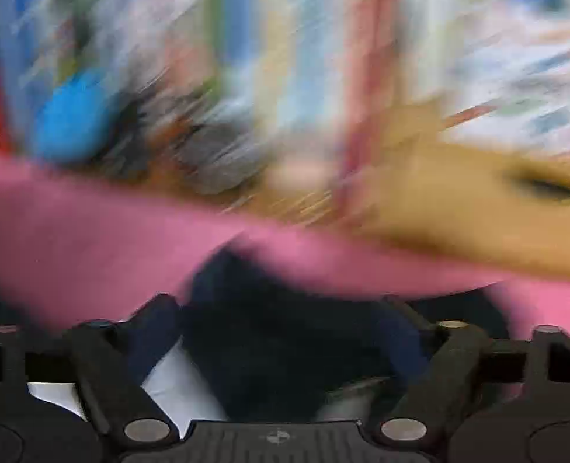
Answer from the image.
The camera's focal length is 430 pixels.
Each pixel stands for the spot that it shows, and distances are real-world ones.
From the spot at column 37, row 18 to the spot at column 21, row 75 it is 5.5 centimetres.
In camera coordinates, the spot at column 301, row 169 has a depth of 31.8 centimetres.
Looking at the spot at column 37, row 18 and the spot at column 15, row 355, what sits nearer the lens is the spot at column 15, row 355.
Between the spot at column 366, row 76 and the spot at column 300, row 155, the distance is 7.7 centimetres.
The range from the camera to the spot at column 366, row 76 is 28.0 centimetres.
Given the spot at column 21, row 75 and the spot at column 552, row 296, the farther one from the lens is the spot at column 21, row 75.
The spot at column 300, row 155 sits 32.1 centimetres from the camera.
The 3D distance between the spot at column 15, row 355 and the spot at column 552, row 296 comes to 31.9 centimetres.
